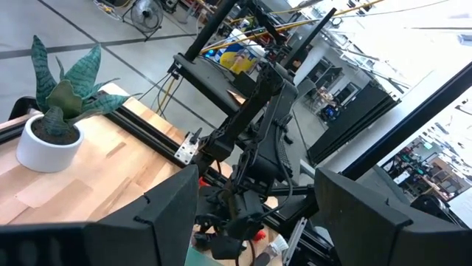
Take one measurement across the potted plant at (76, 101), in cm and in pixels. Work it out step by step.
True span ~ 22.4 cm
Endpoints: (66, 167), (83, 57)
Apparent span = sqrt((83 - 66)**2 + (167 - 57)**2) = 111 px
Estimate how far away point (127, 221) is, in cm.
5.9
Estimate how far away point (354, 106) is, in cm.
358.5
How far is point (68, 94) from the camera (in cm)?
37.5
